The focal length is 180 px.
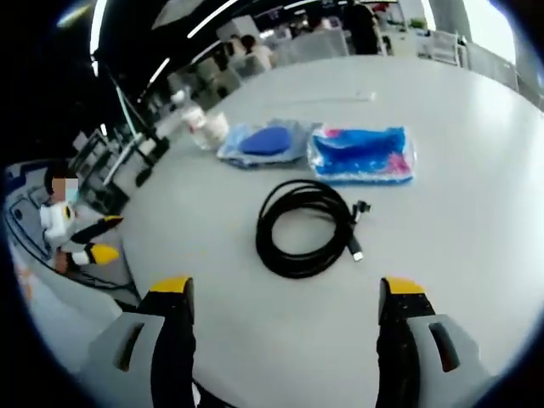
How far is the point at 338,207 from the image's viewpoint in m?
0.179

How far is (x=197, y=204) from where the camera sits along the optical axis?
304 mm

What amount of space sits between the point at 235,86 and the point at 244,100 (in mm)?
3410

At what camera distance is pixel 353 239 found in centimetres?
15.2

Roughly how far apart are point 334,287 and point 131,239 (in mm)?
492

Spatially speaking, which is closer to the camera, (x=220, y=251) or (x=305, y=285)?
(x=305, y=285)

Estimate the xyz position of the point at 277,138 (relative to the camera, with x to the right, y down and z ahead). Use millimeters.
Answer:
(-7, -106, 308)

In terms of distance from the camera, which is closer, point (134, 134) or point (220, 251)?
point (220, 251)

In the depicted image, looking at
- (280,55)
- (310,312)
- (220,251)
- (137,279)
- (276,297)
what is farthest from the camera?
(280,55)

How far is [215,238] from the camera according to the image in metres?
0.239

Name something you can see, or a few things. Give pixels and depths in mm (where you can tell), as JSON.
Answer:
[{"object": "white round table", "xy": [462, 212]}, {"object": "paper cup", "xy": [209, 129], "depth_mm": 344}, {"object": "blue disc", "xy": [263, 142], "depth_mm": 319}, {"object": "black cable coil", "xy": [265, 235]}]

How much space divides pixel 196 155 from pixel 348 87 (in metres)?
0.452

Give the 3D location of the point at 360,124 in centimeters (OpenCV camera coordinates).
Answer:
(13.9, -13.0, 27.5)

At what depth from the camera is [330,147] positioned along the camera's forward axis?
224 mm

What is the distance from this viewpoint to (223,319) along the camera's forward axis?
161 mm

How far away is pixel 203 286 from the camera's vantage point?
197 mm

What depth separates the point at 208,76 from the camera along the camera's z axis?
3154 millimetres

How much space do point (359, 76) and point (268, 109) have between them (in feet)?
1.020
